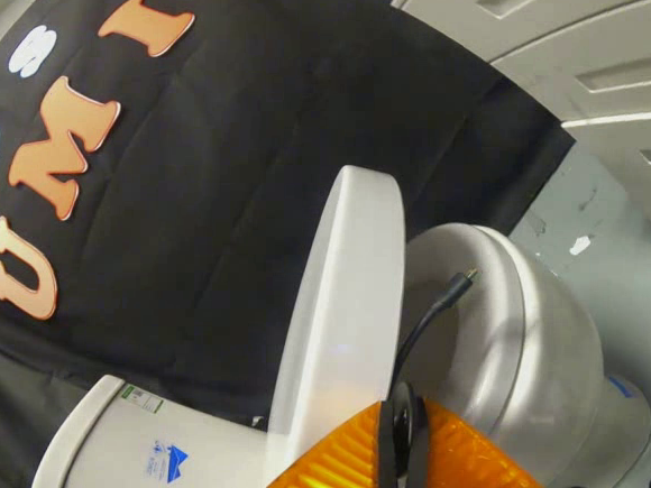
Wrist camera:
What depth does the camera see pixel (373, 111) at? Tell me briefly.
=> Pixel (373, 111) sits 100.5 cm from the camera.
Where in the image can you see the white ceramic cistern?
=> (145, 463)
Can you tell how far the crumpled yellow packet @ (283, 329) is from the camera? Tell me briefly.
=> I can't spot any crumpled yellow packet.
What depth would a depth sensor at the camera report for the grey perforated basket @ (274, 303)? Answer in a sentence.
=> The camera can't see the grey perforated basket from here.
Quick one: depth of pixel (276, 338)? Tell me briefly.
=> In camera coordinates, pixel (276, 338) has a depth of 118.8 cm.
